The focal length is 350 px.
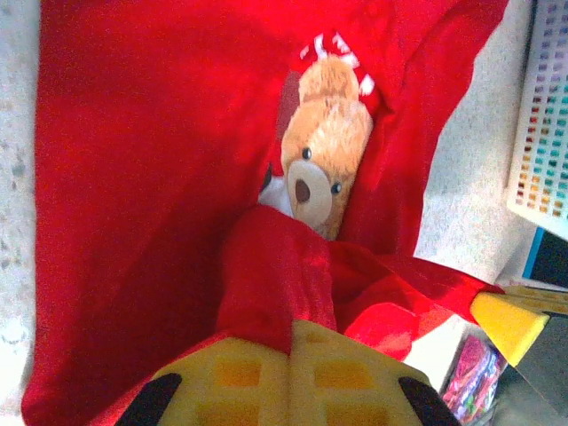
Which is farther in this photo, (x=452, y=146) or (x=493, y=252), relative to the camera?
(x=493, y=252)

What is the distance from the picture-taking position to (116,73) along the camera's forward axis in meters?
0.139

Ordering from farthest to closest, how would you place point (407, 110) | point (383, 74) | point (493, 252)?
point (493, 252) > point (407, 110) > point (383, 74)

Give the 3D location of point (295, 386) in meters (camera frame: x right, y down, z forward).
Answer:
(0.002, 0.031, 0.061)

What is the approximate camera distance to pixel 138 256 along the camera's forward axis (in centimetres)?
16.9

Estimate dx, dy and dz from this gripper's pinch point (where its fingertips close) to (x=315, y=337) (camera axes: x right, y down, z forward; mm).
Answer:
(6, -6, -14)

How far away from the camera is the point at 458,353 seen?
464 millimetres

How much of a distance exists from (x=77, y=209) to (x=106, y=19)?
0.077 metres

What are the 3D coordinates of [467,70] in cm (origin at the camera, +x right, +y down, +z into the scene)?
(14.2, -11.0, 26.5)

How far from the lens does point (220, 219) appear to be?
0.608 ft

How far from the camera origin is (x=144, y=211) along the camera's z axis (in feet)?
0.539

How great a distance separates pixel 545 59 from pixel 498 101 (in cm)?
5.5

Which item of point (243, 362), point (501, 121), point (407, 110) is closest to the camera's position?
point (243, 362)

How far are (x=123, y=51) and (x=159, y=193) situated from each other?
6.2cm

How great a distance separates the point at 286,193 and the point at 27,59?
13.5 centimetres

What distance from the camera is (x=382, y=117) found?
24.3 centimetres

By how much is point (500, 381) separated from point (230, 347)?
758mm

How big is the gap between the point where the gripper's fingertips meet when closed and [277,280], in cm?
2.0

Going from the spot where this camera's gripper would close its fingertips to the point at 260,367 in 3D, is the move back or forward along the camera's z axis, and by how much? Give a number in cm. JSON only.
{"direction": "back", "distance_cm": 2.5}

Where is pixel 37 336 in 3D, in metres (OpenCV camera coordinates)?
(-0.111, 0.056, 0.153)

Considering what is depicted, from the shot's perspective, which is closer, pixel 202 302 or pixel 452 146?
pixel 202 302

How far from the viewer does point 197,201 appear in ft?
0.578

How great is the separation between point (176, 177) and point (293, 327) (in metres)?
0.110

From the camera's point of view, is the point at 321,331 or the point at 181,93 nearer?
the point at 321,331

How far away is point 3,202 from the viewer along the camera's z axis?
5.30 inches

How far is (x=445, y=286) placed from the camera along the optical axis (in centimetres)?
21.0

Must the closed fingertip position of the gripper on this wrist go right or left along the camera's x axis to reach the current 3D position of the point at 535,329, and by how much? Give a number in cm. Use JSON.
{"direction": "right", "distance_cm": 13.4}
